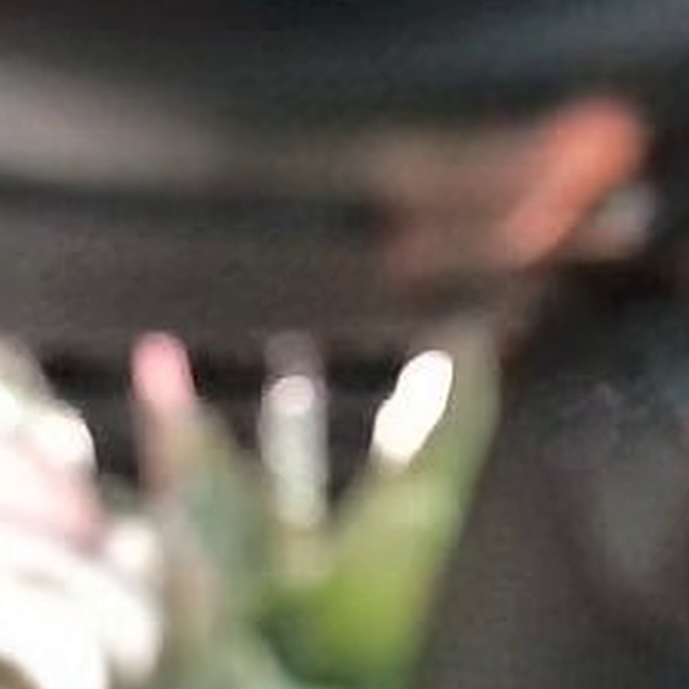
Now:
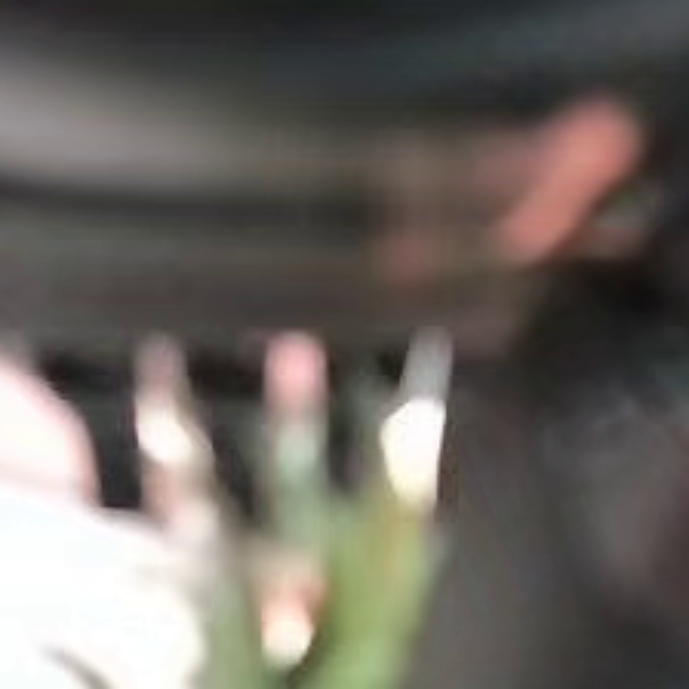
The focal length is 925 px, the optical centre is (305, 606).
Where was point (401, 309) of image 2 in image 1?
on the gripper
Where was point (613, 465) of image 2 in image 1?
on the gripper
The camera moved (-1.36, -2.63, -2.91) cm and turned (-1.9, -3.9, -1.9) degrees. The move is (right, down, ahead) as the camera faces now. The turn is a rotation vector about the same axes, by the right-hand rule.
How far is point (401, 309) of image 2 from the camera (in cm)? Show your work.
In image 1: it moves with the camera, so can't triangulate
Estimated depth ≈ 6.5 cm
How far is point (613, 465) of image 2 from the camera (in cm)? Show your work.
In image 1: it moves with the camera, so can't triangulate
Estimated depth ≈ 4.9 cm
